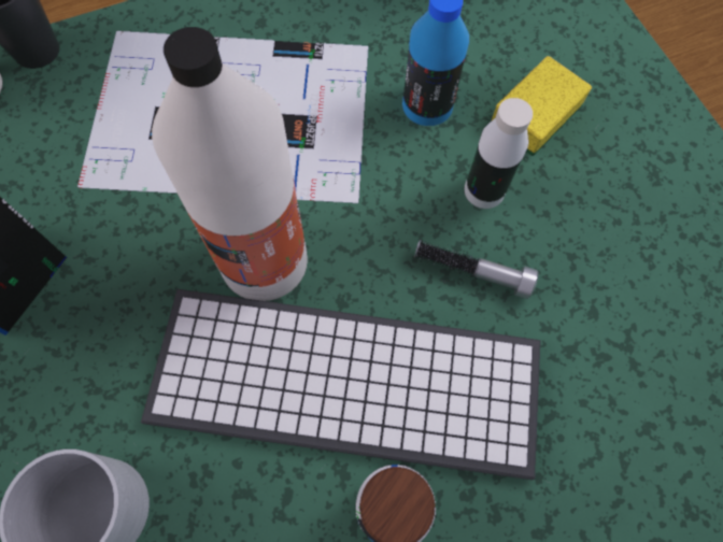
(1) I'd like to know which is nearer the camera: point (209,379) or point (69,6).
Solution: Point (209,379) is closest.
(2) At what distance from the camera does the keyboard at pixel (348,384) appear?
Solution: It's about 0.584 meters away.
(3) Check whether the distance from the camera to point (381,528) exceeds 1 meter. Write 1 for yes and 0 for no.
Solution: 0
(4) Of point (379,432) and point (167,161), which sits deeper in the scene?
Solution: Point (379,432) is the farther one.
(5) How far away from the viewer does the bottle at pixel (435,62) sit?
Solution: It's 0.609 meters away.
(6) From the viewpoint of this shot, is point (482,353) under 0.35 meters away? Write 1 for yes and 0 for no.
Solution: 0
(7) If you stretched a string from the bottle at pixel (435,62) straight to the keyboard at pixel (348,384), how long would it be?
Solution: Straight line: 0.321 meters.
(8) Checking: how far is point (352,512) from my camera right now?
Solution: Roughly 0.556 meters.
